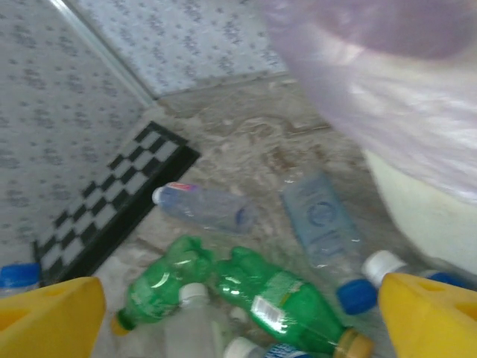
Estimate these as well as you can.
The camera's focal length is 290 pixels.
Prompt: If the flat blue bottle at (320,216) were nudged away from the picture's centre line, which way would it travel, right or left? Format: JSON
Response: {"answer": "right"}

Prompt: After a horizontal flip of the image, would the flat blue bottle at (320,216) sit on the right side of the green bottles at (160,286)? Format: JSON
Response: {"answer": "no"}

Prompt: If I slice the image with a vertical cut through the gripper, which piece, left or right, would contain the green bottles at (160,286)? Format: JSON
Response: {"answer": "left"}

